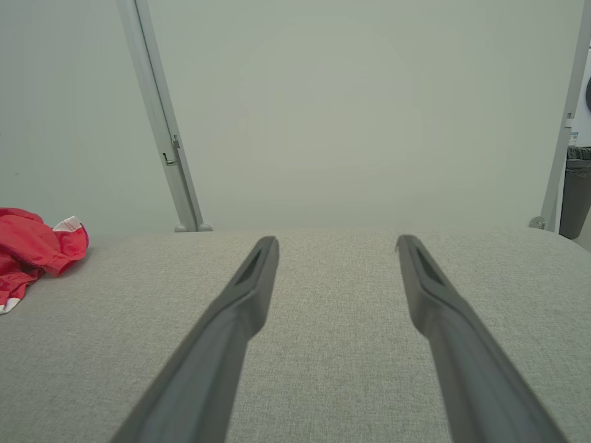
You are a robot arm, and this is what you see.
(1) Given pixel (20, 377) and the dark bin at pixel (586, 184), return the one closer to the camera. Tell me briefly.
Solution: For pixel (20, 377) versus the dark bin at pixel (586, 184), closer to the camera is pixel (20, 377).
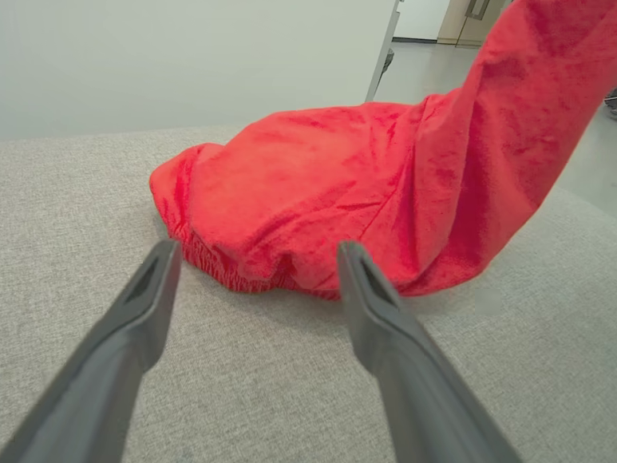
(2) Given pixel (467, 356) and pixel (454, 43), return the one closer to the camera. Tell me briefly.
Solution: For pixel (467, 356) versus pixel (454, 43), closer to the camera is pixel (467, 356).
